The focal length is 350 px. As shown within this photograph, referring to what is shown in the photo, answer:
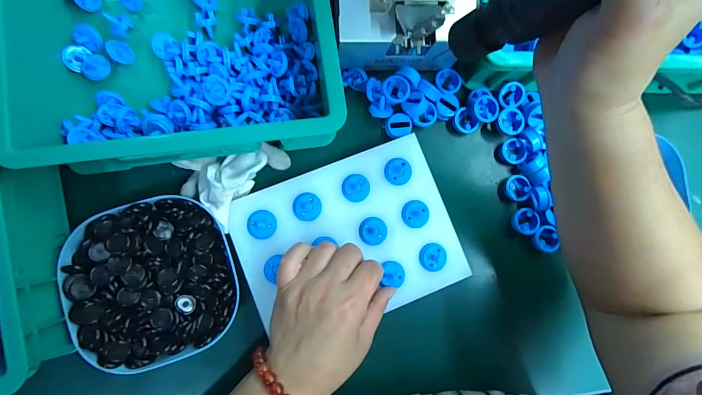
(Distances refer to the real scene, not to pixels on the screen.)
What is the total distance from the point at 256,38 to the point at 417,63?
0.530 ft

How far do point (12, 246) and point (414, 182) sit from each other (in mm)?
323

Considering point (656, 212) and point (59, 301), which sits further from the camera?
point (59, 301)

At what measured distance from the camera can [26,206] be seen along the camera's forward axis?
11.12 inches

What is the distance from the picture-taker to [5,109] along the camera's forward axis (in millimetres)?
265

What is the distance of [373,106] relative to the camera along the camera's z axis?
356 mm

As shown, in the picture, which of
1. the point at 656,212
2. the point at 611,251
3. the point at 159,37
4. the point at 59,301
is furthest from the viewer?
the point at 159,37

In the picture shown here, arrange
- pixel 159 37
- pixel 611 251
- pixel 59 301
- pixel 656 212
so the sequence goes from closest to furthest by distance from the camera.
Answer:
pixel 656 212 < pixel 611 251 < pixel 59 301 < pixel 159 37

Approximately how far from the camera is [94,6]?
13.42 inches

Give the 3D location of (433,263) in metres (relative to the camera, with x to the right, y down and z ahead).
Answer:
(0.078, 0.062, 0.333)

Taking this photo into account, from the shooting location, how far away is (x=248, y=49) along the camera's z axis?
350 millimetres

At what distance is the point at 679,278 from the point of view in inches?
9.13

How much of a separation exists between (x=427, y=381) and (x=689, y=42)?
1.436ft

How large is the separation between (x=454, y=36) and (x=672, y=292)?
0.229 metres

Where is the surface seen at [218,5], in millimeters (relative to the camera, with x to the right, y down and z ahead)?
(-136, -198, 358)

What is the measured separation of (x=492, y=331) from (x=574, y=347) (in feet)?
0.269

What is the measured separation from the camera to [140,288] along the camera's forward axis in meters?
0.321

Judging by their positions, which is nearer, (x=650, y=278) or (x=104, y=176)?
(x=650, y=278)

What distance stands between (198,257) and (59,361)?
15.9 cm

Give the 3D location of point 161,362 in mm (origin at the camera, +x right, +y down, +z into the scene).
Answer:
(-166, 144, 315)

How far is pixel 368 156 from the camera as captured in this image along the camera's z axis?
34.5cm

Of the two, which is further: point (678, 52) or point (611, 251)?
point (678, 52)

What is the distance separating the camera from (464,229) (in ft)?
1.174
